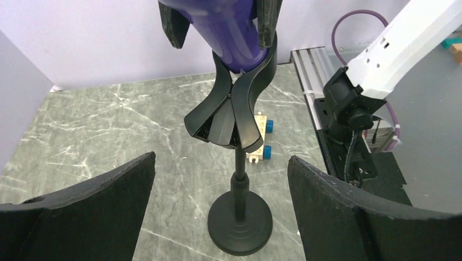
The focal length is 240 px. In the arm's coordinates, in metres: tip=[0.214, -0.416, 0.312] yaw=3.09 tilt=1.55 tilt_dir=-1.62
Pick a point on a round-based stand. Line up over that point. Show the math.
Round-based stand: at (239, 236)
Spot straight below the gripper: (251, 251)
Gap right in the picture ≈ -0.018 m
Gap up in the picture ≈ 0.021 m
Picture right, in the arm's axes = (cos(yaw), sin(yaw)) = (cos(3.09), sin(3.09)) = (-0.999, 0.052)
Picture up, in the arm's axes = (-sin(yaw), cos(yaw)) = (-0.052, -0.999)
Move = gap right × picture right + gap up × picture up = -0.018 × (-0.999, 0.052) + 0.021 × (-0.052, -0.999) = (0.017, -0.022) m
Target = tip + move = (0.214, -0.416) + (0.017, -0.022) = (0.231, -0.438) m
Length of the move = √(0.017² + (-0.022)²) = 0.028 m
Already lined up (within 0.02 m)? 0.028 ≥ 0.02, so no
